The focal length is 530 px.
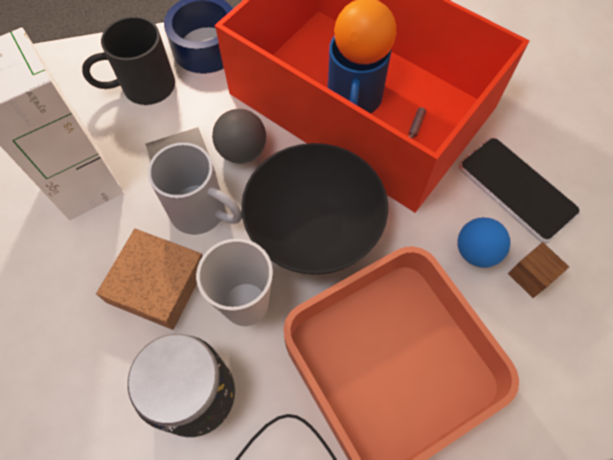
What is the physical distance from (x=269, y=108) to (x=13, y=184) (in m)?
0.334

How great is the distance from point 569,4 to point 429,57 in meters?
0.264

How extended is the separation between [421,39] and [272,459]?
54.0 cm

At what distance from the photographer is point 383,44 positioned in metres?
0.598

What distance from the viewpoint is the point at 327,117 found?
0.603 m

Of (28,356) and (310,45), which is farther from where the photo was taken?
(310,45)

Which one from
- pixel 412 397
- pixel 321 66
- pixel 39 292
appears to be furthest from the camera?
pixel 321 66

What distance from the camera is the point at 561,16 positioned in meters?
0.775

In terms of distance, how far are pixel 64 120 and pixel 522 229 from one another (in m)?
0.518

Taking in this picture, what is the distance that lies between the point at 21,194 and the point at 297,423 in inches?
17.16

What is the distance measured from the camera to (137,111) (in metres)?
0.705

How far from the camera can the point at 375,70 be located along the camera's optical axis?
0.622m

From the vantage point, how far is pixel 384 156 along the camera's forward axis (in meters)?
0.587

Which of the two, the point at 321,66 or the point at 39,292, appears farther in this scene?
the point at 321,66

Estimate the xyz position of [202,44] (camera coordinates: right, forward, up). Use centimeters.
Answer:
(-13.7, 69.1, 24.4)

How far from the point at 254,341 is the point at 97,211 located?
255 millimetres

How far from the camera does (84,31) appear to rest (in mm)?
1582

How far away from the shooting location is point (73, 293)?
23.48 inches

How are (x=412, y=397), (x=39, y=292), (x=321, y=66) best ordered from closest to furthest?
(x=412, y=397) → (x=39, y=292) → (x=321, y=66)

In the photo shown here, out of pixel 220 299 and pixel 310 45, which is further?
pixel 310 45

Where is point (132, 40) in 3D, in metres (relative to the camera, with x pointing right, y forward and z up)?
(-0.229, 0.694, 0.250)

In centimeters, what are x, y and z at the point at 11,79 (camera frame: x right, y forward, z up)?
(-26.3, 46.8, 13.4)

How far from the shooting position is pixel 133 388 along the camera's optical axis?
17.82 inches
